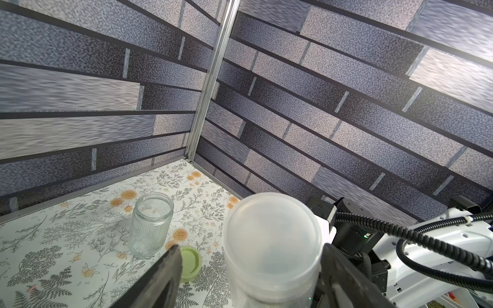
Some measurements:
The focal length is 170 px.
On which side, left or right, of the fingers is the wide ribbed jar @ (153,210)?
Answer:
Left.
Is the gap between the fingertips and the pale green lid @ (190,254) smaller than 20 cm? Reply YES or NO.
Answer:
NO
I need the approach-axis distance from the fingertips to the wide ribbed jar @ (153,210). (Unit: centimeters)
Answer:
Approx. 21.7 cm.
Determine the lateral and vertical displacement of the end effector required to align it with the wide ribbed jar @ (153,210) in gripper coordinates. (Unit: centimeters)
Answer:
Left: 20.6 cm / down: 18.2 cm.
